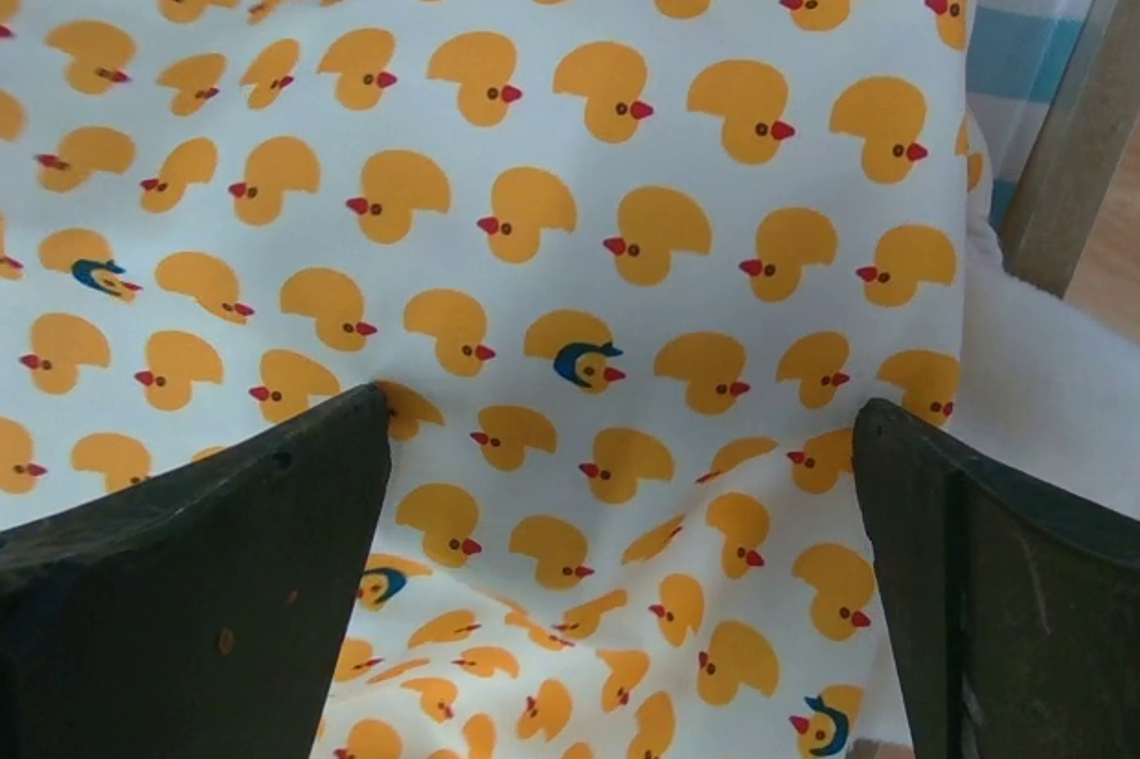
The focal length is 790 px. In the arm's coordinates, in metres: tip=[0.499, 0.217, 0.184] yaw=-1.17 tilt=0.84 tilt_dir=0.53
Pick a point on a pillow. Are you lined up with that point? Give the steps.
Pillow: at (499, 144)
Where the gripper would land, going straight down: (619, 408)
Offset right in the image ~ -0.018 m
Offset up in the image ~ 0.048 m
Image right, in the arm's axes = (cos(yaw), sin(yaw)) = (cos(-1.17), sin(-1.17)) = (0.390, -0.921)
Image up, in the arm's axes = (-sin(yaw), cos(yaw)) = (0.921, 0.390)
Move = offset right * image right + offset up * image up = -0.018 * (0.390, -0.921) + 0.048 * (0.921, 0.390) = (0.037, 0.035) m
New position = tip + move = (0.499, 0.217) + (0.037, 0.035) = (0.536, 0.252) m
Distance to move = sqrt(0.037**2 + 0.035**2) = 0.051 m
Lined up (within 0.02 m)? 0.051 >= 0.02, so no
